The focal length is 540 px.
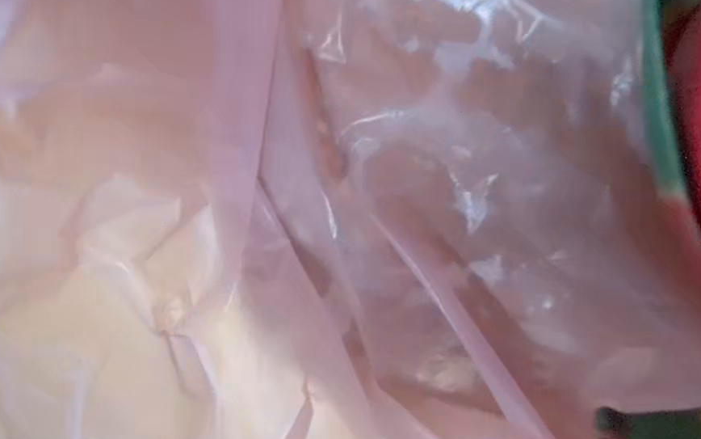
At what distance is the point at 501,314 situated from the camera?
162 mm

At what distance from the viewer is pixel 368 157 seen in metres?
0.159

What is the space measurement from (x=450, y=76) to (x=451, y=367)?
8.1cm

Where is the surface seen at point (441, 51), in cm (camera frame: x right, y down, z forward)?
(2.4, -4.2, 14.7)

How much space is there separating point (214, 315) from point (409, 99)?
3.61 inches

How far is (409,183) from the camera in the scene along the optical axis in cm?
15.8

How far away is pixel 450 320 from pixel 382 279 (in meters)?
0.023

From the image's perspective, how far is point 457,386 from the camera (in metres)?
0.169

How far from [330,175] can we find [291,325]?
0.157 ft

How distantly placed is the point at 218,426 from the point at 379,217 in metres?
0.091

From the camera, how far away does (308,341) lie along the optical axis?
17.5cm

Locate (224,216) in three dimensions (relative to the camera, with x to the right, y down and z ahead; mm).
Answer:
(-41, -1, 174)

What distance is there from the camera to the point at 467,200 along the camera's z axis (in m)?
0.155

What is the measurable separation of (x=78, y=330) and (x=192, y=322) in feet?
0.148

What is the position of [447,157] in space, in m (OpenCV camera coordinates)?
(0.027, -0.016, 0.153)

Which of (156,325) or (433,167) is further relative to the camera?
(156,325)

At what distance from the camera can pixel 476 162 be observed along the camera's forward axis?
152 mm

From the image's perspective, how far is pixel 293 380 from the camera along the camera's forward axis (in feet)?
0.586

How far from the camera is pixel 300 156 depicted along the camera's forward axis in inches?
6.46
